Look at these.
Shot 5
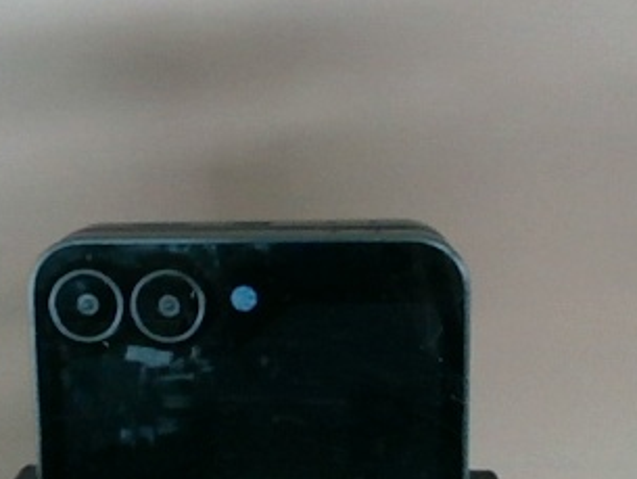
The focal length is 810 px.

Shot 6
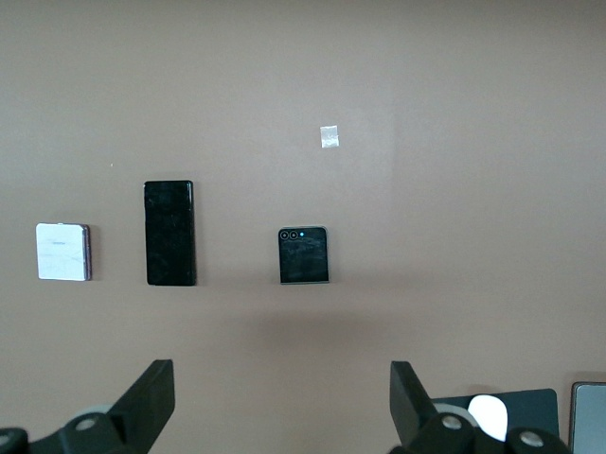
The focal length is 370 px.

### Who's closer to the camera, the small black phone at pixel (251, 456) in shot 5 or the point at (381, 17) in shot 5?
The small black phone at pixel (251, 456) in shot 5.

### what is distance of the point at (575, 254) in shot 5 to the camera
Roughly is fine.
33 centimeters.

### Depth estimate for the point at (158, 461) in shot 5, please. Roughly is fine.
14 centimeters.

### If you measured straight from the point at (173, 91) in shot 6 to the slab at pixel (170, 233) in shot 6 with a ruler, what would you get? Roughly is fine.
21 centimeters.

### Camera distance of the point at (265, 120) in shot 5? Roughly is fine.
29 centimeters.

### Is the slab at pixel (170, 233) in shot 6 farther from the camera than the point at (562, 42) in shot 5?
Yes.

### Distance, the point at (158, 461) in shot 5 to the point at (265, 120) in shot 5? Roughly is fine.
17 centimeters.

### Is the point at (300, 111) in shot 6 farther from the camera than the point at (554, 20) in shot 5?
Yes.

